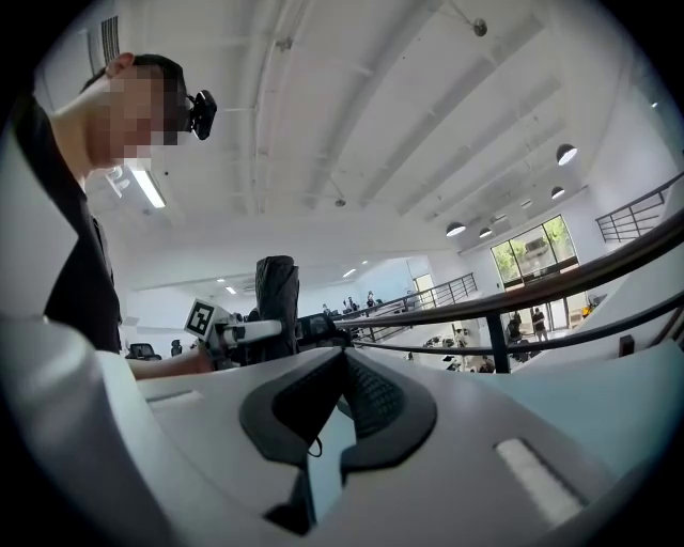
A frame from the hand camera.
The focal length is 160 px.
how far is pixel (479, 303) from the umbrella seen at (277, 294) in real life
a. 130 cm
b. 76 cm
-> b.
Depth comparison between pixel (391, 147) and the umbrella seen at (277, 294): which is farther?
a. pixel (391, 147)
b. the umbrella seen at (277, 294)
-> a.
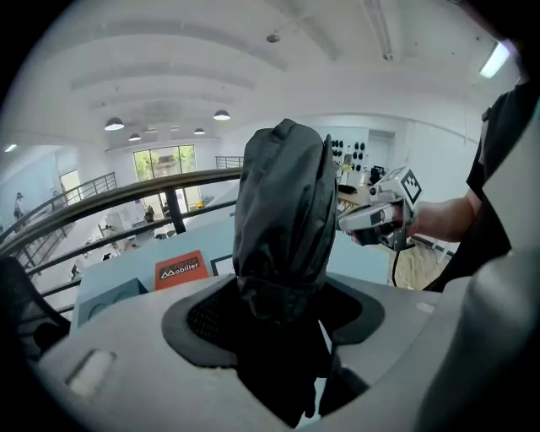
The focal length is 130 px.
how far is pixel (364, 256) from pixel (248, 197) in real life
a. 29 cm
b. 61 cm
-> b.
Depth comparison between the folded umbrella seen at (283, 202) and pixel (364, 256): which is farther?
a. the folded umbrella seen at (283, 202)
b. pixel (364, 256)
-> b.
